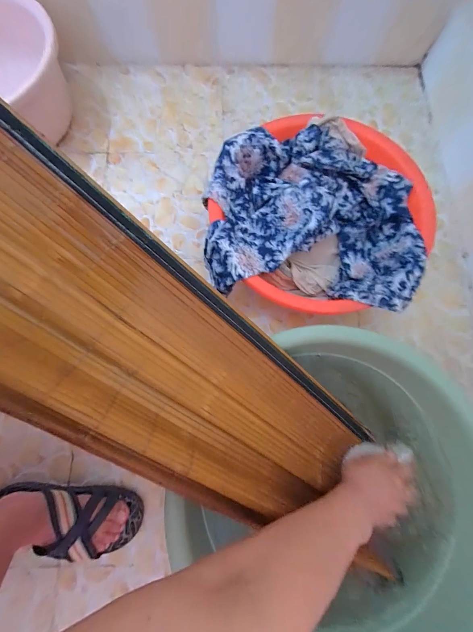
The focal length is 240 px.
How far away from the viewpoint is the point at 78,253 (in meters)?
0.235

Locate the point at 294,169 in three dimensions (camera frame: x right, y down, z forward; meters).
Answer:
(0.111, -0.278, 0.463)

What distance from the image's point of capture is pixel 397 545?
35.0cm

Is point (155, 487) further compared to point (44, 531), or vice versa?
point (155, 487)

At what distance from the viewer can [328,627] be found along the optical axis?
334mm

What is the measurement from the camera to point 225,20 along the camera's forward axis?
0.794 metres

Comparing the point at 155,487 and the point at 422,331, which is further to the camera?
the point at 422,331

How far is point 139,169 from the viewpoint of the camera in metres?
0.602

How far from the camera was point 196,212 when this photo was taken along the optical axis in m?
0.583

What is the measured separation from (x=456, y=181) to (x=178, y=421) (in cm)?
77.9

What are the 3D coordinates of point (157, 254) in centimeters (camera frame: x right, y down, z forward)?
(-8.2, -6.4, 25.4)

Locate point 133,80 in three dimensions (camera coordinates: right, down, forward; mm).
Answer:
(-271, -621, 643)

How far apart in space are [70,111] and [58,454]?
79.7 cm

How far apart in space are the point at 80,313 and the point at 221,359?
16.0cm

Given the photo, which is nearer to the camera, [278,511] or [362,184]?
[278,511]

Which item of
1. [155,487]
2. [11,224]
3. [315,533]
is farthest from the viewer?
[155,487]

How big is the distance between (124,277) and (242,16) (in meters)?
1.028

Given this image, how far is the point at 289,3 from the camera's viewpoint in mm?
650

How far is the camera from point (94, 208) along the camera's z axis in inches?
8.94

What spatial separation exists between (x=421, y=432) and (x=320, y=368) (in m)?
0.188

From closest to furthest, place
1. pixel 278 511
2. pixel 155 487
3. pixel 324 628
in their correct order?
pixel 278 511, pixel 324 628, pixel 155 487

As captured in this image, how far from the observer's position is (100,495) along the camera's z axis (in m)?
0.443

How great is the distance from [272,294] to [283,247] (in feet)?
0.342
